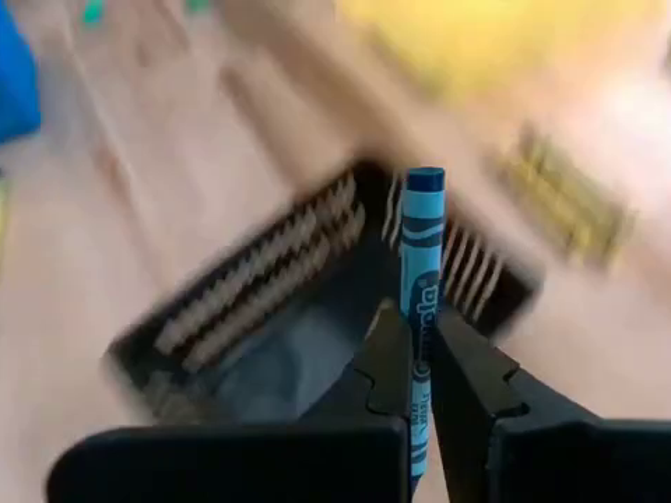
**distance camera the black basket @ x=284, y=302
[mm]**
253 millimetres

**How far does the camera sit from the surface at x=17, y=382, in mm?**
259 millimetres

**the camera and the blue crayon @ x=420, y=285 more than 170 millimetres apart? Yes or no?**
no

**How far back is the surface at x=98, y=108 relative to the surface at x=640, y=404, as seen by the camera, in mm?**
156 millimetres

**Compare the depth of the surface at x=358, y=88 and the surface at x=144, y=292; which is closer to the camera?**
the surface at x=144, y=292

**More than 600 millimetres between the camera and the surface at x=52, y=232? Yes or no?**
no

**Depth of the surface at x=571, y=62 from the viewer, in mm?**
315 millimetres

